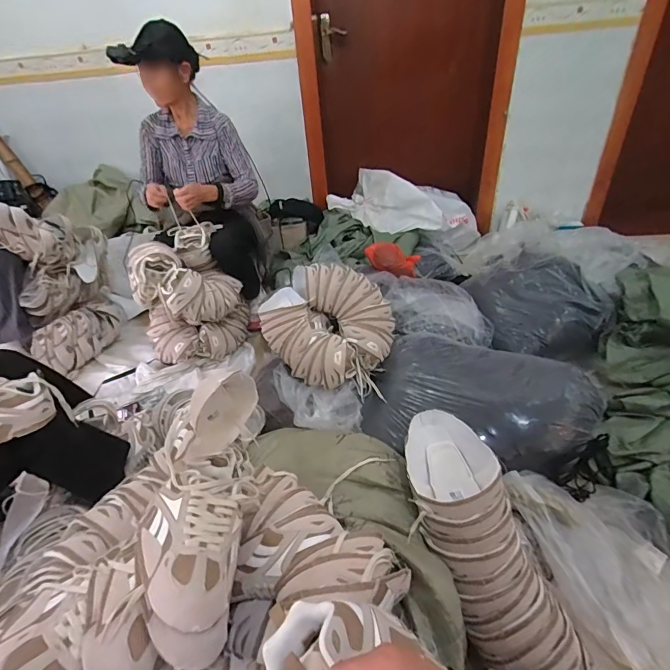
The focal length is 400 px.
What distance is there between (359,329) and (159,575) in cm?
78.5

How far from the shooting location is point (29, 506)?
98.8 cm

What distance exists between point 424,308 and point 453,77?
1024 millimetres

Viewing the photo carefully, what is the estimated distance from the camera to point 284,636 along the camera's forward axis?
414mm

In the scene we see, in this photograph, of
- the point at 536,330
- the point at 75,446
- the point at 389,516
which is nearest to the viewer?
the point at 389,516

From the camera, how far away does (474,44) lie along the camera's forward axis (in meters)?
1.510

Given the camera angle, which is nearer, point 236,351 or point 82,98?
point 236,351

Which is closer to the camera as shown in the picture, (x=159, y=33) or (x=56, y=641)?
(x=56, y=641)

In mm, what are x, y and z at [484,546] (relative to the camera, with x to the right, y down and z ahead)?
(247, 349, 657)

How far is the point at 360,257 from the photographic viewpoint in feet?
5.638

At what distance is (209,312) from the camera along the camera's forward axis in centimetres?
129.9

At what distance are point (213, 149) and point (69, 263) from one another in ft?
2.243

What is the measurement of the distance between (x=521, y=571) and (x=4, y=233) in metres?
1.682

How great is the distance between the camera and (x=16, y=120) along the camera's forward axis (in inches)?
71.44

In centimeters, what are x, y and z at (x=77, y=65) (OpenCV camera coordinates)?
(-111.1, -116.2, 171.9)

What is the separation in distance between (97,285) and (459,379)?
1469 millimetres

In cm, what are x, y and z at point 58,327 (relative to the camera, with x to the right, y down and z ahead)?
(-99.2, -2.8, 142.7)

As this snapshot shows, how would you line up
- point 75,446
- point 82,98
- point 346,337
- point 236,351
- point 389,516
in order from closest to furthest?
point 389,516
point 75,446
point 346,337
point 236,351
point 82,98

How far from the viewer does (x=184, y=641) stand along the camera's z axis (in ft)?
1.453

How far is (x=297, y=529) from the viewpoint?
23.62 inches

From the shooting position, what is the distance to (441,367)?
3.709 feet

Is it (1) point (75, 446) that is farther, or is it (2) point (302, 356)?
(2) point (302, 356)

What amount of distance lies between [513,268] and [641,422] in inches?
23.80
